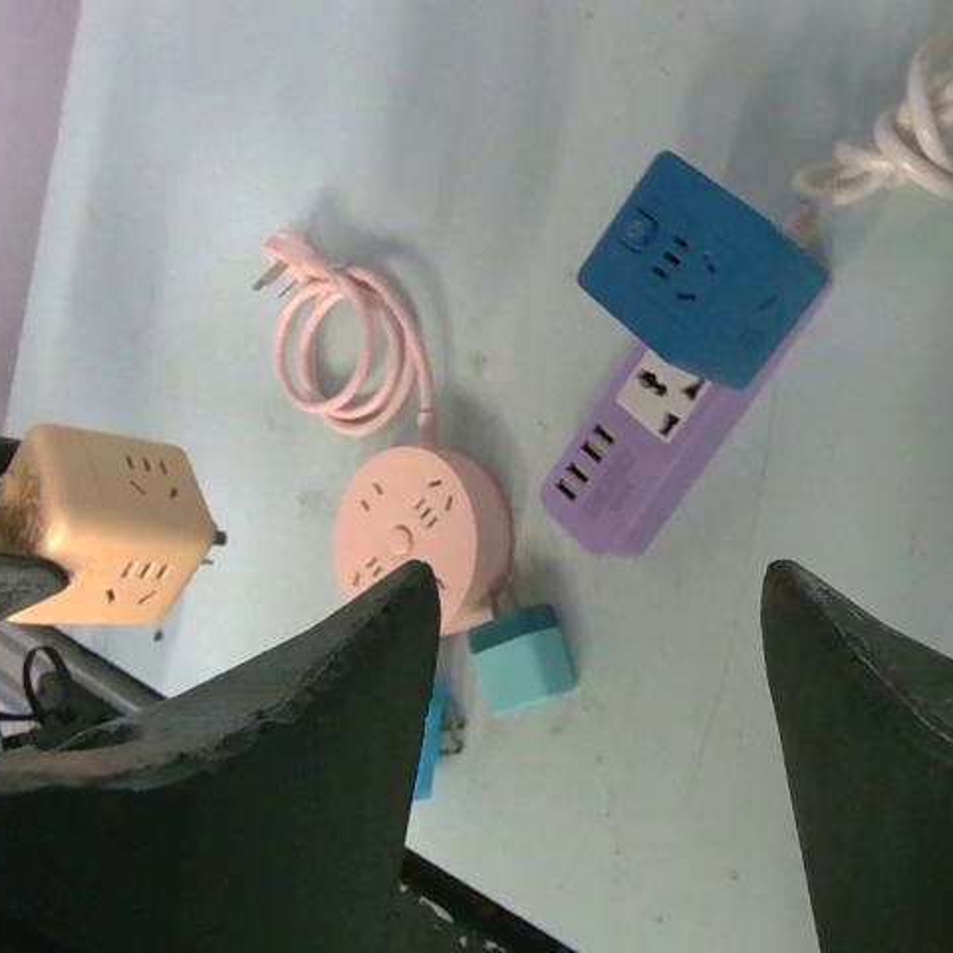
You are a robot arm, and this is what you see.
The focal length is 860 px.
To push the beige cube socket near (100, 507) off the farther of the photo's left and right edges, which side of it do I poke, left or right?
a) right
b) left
b) left
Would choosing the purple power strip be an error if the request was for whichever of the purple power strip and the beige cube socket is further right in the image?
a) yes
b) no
b) no
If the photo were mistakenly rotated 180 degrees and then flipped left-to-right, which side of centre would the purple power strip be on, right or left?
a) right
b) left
a) right
